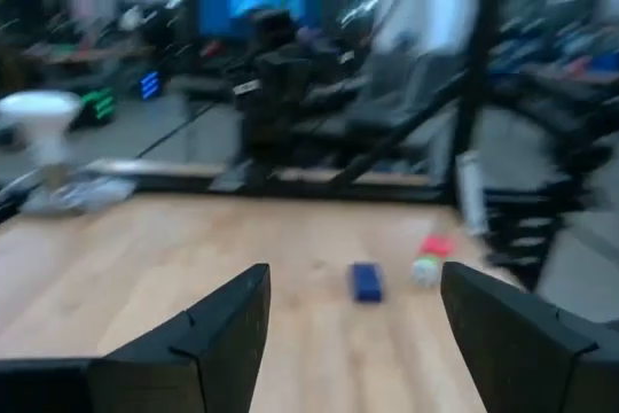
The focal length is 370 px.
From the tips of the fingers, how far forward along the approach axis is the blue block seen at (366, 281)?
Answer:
28.3 centimeters
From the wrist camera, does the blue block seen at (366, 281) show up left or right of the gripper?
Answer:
right
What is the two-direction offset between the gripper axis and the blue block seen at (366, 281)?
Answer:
right: 4.2 centimeters, down: 17.1 centimeters
